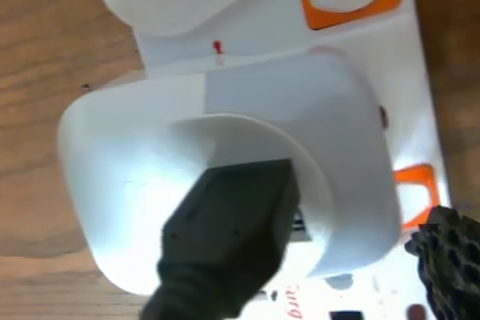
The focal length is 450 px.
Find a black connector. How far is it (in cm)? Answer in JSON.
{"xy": [228, 225], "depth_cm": 5.8}
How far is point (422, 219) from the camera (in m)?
0.110
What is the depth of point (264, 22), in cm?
10.2
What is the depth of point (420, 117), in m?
0.104
